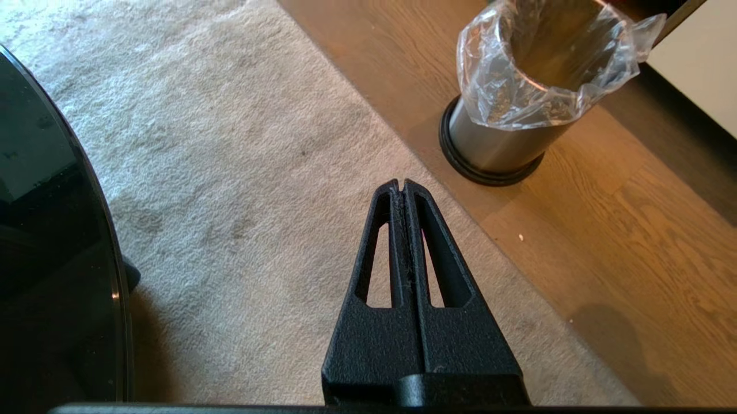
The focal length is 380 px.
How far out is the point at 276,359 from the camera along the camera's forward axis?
0.67m

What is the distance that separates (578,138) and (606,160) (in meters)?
0.07

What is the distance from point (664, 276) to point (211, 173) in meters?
0.94

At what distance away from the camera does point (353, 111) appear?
825 millimetres

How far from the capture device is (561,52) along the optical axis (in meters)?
0.61

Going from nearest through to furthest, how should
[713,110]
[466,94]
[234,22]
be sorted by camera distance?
[466,94], [713,110], [234,22]

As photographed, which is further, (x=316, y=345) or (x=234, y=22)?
(x=234, y=22)

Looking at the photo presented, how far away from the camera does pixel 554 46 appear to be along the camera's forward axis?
2.015ft

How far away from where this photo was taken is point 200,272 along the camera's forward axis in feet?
2.32

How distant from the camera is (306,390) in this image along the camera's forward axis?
2.147 feet

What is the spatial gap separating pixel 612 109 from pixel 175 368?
3.436ft

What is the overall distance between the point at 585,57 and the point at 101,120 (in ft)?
3.05

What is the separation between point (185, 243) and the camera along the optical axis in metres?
0.72

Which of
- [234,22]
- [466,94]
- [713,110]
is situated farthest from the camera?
[234,22]

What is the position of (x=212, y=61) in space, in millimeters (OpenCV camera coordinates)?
(-356, -348, 845)

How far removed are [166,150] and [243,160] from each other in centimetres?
16.2

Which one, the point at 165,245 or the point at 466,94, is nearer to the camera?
the point at 466,94

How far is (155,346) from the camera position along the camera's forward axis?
0.67 m

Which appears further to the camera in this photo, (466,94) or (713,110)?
(713,110)

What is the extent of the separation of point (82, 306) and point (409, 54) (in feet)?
2.69

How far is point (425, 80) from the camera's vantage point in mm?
864

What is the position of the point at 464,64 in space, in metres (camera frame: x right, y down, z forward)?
(0.138, -0.221, 0.549)

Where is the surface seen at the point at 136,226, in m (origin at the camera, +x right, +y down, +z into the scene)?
(-0.455, 0.021, 0.728)
